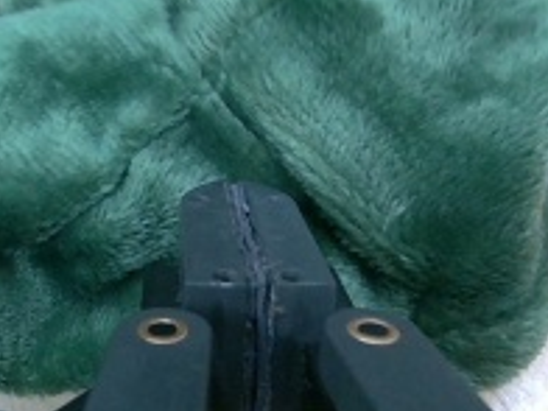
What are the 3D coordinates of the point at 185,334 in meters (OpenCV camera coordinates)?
(-0.011, 0.015, 0.072)

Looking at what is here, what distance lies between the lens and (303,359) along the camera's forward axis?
0.082 metres

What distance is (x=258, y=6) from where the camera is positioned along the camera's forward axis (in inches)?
4.76

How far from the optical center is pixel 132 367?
65 mm

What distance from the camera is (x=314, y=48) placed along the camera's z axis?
12.4cm

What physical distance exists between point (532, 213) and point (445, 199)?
0.015 metres

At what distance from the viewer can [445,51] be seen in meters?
0.120

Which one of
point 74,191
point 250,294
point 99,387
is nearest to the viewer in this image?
point 99,387

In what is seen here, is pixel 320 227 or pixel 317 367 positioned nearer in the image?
pixel 317 367

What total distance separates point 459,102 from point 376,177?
0.066 ft

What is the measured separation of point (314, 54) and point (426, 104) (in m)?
0.024

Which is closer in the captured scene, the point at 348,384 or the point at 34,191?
the point at 348,384

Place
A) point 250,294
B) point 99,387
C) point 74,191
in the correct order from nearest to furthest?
1. point 99,387
2. point 250,294
3. point 74,191

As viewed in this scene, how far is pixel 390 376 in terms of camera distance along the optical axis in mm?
67

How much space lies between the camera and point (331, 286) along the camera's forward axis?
81 millimetres

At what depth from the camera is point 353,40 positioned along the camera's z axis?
122 mm

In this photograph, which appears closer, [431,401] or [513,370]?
[431,401]

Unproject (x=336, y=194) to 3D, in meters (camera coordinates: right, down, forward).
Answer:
(0.012, -0.002, 0.122)

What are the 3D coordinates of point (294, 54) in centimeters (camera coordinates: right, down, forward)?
(0.4, -3.0, 12.4)

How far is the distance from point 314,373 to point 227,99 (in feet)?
0.206

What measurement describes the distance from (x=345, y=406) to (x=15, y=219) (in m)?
0.073

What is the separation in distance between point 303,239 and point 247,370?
0.068ft

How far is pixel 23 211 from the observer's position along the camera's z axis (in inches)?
4.31
